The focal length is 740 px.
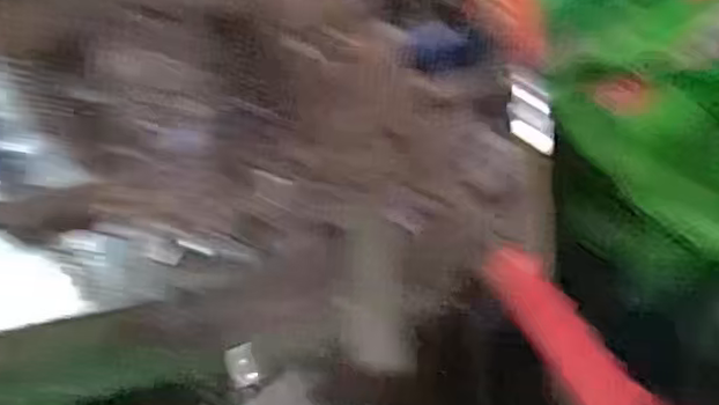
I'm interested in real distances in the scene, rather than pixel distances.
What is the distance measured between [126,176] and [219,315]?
11.9 centimetres

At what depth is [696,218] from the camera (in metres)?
0.80

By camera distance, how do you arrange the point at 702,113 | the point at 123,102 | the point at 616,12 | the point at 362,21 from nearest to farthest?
the point at 362,21, the point at 123,102, the point at 702,113, the point at 616,12

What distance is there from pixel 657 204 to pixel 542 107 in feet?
1.27

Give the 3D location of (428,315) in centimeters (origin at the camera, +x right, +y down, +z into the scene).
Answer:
(4.8, 7.9, 51.9)

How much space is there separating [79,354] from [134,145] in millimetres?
163

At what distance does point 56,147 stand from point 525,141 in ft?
1.08

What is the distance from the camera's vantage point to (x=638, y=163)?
0.84m

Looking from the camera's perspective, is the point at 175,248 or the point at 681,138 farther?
the point at 681,138

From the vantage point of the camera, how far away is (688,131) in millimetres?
788

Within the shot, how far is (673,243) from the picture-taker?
839 mm

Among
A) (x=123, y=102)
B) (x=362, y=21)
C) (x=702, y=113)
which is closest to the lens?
(x=362, y=21)

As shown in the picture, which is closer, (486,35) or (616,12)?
(486,35)

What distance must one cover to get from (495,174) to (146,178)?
249 mm

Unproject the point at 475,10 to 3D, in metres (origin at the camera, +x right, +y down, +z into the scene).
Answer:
(0.083, -0.137, 0.531)

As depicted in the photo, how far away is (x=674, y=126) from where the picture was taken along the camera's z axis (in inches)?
31.44

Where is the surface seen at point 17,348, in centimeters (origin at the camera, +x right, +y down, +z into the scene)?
(-24.6, 10.5, 52.8)

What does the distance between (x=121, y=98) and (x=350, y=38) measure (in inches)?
6.88

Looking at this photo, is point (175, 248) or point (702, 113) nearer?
point (175, 248)

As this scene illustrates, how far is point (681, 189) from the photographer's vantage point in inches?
31.74

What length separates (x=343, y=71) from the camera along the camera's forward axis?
45.0 centimetres

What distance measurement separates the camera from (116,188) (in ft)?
1.71

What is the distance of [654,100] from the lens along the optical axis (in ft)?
2.67
